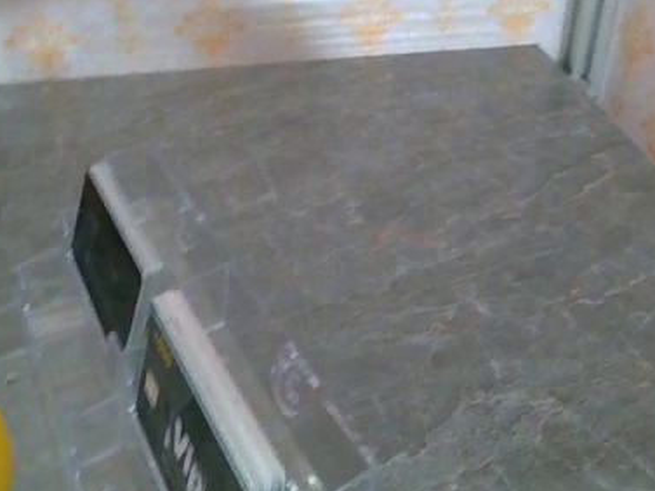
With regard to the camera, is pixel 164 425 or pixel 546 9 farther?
pixel 546 9

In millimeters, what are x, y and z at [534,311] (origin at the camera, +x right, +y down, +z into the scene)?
(111, 35, 365)

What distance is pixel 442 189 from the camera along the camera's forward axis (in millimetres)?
453

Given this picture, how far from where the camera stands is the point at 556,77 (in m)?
0.581

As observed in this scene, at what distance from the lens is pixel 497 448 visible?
0.303m

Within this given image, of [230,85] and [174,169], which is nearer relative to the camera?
[174,169]

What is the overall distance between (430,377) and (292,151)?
0.725ft

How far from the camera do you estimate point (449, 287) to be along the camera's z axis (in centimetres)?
38.1

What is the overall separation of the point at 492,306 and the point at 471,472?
10.2 cm

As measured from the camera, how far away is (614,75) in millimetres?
615

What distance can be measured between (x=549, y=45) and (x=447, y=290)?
378mm

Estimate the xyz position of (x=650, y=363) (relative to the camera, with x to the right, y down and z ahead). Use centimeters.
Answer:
(16.0, 5.8, 33.6)

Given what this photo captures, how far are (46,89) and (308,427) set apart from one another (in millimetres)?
416

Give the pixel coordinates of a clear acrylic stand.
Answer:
(193, 418)

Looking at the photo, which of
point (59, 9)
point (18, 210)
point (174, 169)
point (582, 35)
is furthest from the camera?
point (582, 35)

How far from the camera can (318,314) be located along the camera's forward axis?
1.203 feet

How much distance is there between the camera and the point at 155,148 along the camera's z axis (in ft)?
1.642

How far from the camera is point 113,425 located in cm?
31.7
